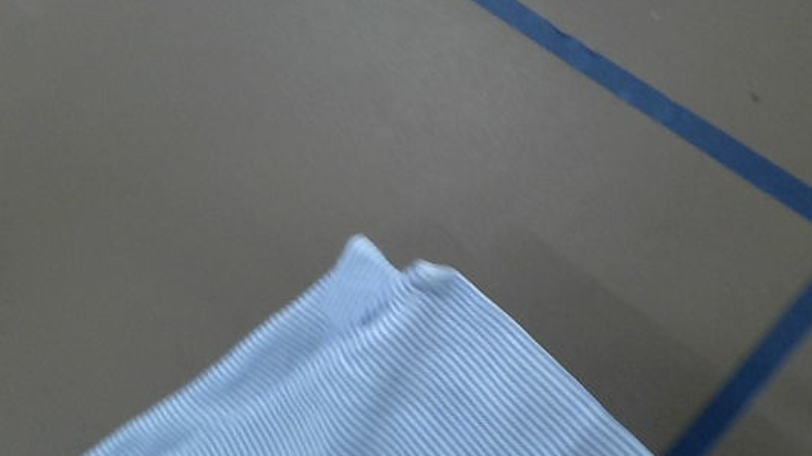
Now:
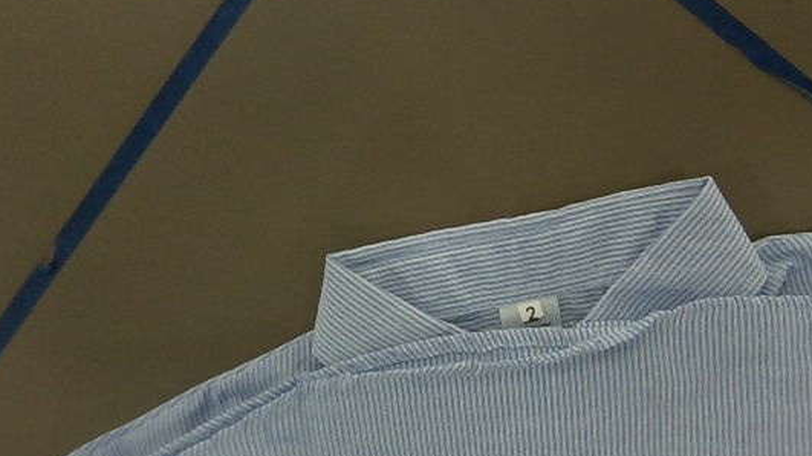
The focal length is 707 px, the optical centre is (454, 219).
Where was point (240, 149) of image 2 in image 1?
out of view
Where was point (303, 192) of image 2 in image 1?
out of view
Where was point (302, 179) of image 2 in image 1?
out of view
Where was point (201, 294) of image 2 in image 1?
out of view
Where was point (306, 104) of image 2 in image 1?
out of view
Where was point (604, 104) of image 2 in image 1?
out of view
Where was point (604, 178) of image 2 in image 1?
out of view
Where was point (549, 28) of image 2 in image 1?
out of view
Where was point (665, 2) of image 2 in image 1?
out of view
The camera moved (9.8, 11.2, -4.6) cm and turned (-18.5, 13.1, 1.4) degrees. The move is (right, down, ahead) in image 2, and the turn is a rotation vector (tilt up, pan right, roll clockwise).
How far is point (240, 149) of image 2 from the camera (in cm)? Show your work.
In image 1: out of view, so can't triangulate
Depth by eye ≈ 30.4 cm
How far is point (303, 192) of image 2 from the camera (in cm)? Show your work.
In image 1: out of view, so can't triangulate
Depth by eye ≈ 30.4 cm
